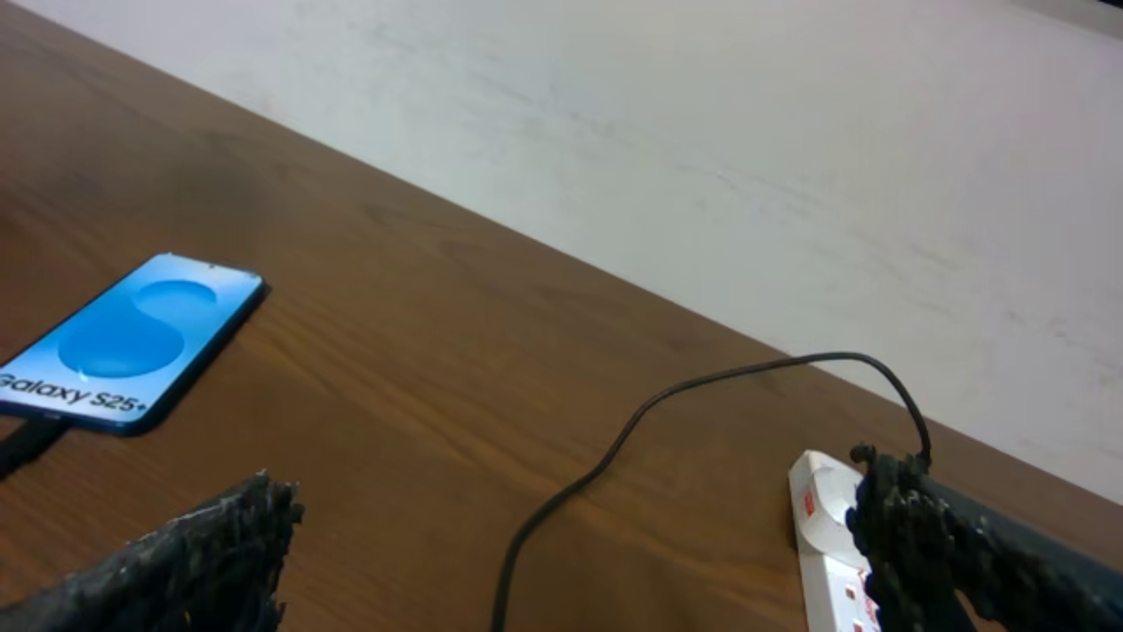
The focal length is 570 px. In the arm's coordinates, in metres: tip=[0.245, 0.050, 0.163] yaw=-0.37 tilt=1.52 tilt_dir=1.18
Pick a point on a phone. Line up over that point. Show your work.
Phone: at (102, 376)
Where the gripper would land: below the picture
Error right in the picture ≈ -0.193 m
Error up in the picture ≈ 0.171 m
Picture right, in the arm's axes = (cos(yaw), sin(yaw)) = (cos(-0.37), sin(-0.37)) = (0.932, -0.362)
Picture up, in the arm's axes = (-sin(yaw), cos(yaw)) = (0.362, 0.932)
Move = error right × picture right + error up × picture up = -0.193 × (0.932, -0.362) + 0.171 × (0.362, 0.932) = (-0.118, 0.229) m
New position = tip + move = (0.245, 0.050) + (-0.118, 0.229) = (0.127, 0.279) m
Distance to move = √((-0.118)² + 0.229²) = 0.258 m
Lined up before the move (within 0.02 m)? 0.258 ≥ 0.02, so no
